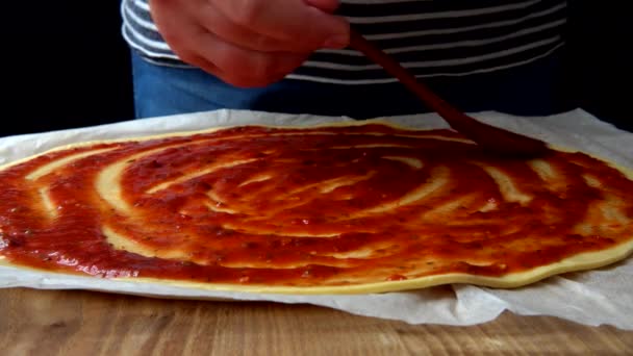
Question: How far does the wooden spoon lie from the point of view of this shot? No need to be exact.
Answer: 118cm.

